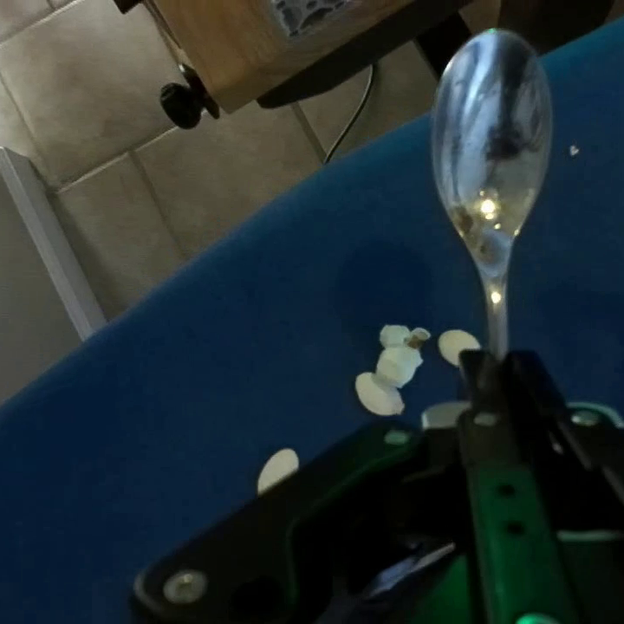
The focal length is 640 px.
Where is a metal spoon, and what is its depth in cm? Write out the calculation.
Position in the image: (492, 107)
Edges: (438, 192), (536, 195)
Apparent size = √((536 − 438)² + (195 − 192)²) = 98 px
Real size ≈ 2.7 cm
Depth = focal length × real size ÷ apparent size = 640 × 2.7 ÷ 98 = 17.6 cm
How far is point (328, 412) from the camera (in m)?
0.240
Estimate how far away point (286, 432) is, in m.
0.241
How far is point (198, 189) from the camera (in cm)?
118.0
